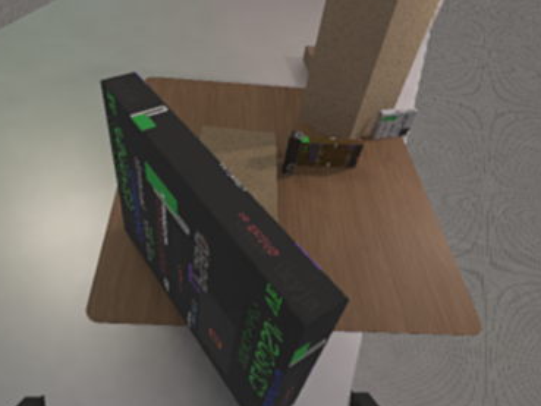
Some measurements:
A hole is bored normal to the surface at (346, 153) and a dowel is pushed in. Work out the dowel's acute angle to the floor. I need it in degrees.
0 deg.
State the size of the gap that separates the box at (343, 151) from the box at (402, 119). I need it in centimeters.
6 cm.
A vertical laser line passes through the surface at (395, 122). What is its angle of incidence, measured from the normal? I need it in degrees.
90 deg.
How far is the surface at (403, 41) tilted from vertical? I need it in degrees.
0 deg.
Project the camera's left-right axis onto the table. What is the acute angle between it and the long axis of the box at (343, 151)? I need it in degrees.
5 deg.
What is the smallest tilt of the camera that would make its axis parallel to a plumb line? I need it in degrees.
45 deg.
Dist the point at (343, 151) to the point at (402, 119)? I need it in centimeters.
11 cm.
